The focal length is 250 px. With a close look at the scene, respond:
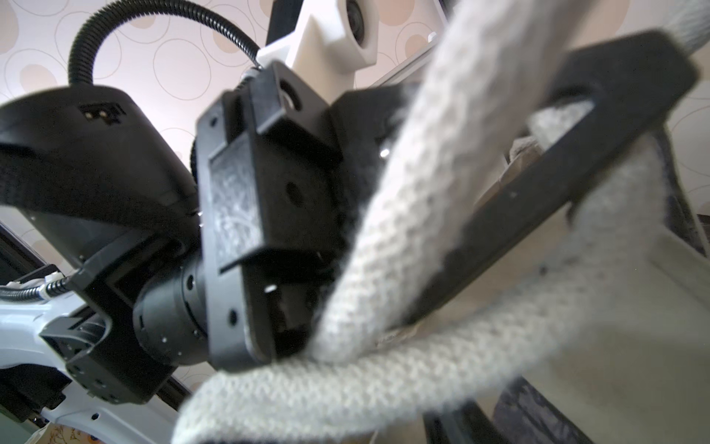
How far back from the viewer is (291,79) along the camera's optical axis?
63mm

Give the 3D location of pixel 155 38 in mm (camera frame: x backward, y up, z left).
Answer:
(-487, 335, 394)

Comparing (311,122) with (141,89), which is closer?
(311,122)

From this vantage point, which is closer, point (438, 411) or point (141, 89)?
point (438, 411)

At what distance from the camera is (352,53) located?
112 mm

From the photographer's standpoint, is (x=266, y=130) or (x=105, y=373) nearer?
(x=266, y=130)

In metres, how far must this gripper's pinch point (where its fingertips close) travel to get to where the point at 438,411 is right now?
0.046

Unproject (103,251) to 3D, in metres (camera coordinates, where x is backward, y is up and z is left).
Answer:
(-0.107, -0.013, 0.109)

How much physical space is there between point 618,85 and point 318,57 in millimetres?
99

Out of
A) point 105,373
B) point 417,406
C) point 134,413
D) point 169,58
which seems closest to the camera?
point 417,406

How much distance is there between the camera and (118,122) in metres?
0.109

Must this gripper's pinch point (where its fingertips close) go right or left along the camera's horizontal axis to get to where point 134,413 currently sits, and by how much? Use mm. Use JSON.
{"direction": "left", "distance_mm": 236}

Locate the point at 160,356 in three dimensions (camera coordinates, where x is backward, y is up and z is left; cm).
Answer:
(-11.2, -5.8, 8.8)

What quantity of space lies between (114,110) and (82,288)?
0.247ft

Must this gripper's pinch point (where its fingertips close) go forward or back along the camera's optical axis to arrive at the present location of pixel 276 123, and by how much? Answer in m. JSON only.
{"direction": "back", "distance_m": 0.039}

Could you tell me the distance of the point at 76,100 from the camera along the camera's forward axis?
0.100 meters

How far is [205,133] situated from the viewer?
0.209 ft

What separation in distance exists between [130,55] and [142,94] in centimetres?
6.6

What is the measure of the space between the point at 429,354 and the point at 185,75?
657 mm

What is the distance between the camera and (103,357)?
0.113 metres

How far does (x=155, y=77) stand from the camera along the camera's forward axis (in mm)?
500

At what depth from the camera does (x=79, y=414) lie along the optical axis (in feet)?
0.824

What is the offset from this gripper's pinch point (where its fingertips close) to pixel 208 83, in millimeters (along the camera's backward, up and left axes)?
(-423, 318, 305)

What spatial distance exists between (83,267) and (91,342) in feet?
0.118

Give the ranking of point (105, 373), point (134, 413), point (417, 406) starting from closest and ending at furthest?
1. point (417, 406)
2. point (105, 373)
3. point (134, 413)

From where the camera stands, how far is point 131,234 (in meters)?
0.107

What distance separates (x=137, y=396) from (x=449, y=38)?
18.1 cm
